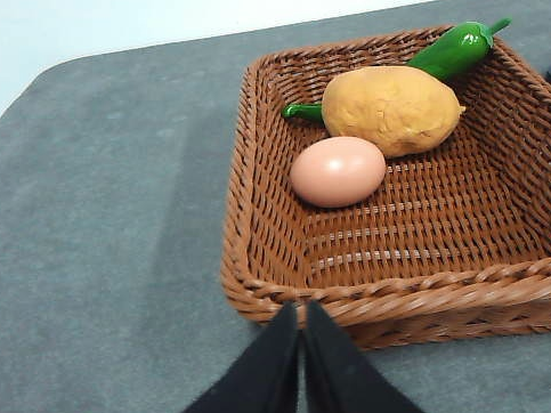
nearest to cam (pixel [187, 123]|the green chili pepper @ [453, 48]) = green chili pepper @ [453, 48]
camera-to-orange-brown round fruit @ [390, 110] distance (mm) = 328
camera distance difference pixel [334, 110] vs pixel [250, 155] (mm) = 49
the egg @ [338, 170] camera depth (mm) = 308
range offset pixel [92, 107] behind pixel [262, 358] (mm) = 467
